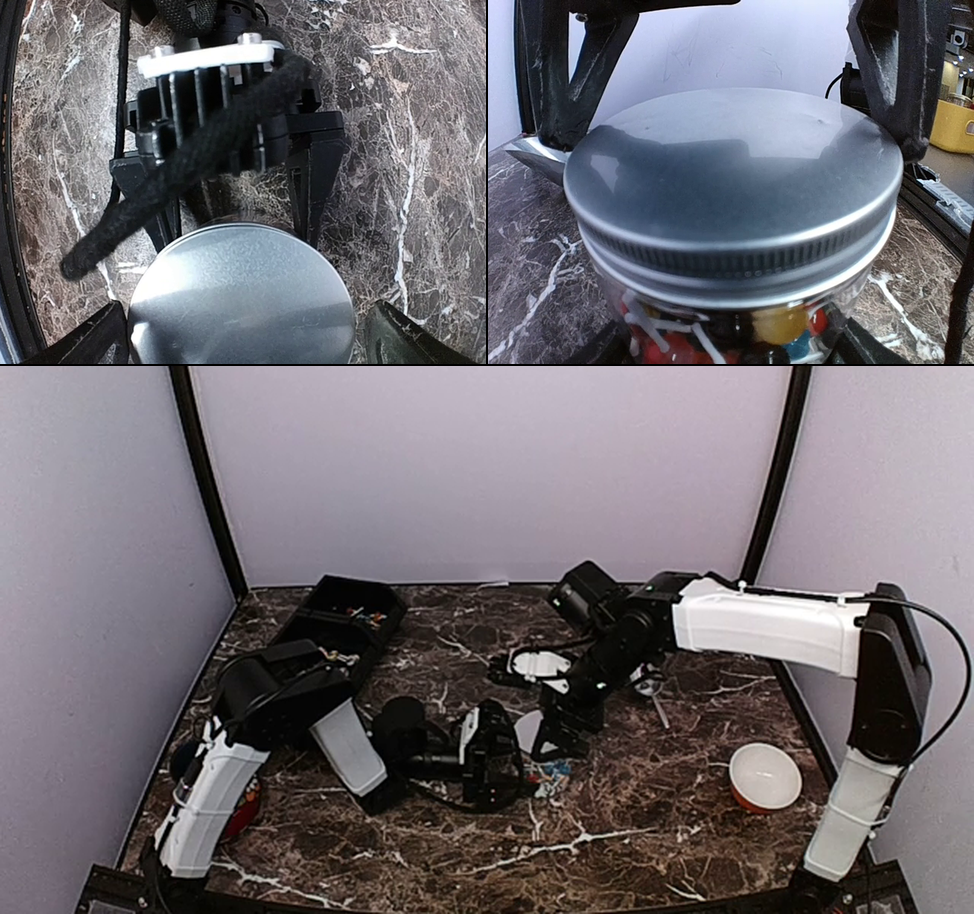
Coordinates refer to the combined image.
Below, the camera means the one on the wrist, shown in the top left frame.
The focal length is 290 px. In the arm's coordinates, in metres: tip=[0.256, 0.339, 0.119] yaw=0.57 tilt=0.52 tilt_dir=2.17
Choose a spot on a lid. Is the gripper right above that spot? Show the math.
Lid: at (242, 305)
Going straight down, the gripper lands at: (247, 321)
Error right in the image ≈ -0.001 m
Error up in the image ≈ 0.009 m
Image right, in the arm's axes = (cos(yaw), sin(yaw)) = (cos(0.57), sin(0.57)) = (0.842, 0.540)
Image up, in the arm's axes = (-sin(yaw), cos(yaw)) = (-0.540, 0.842)
Move = error right * image right + error up * image up = -0.001 * (0.842, 0.540) + 0.009 * (-0.540, 0.842) = (-0.006, 0.007) m
Target = tip + move = (0.256, 0.339) + (-0.006, 0.007) = (0.250, 0.346) m
Distance to move = sqrt((-0.006)^2 + 0.007^2) = 0.009 m
Lined up (within 0.02 m)? 0.009 < 0.02, so yes
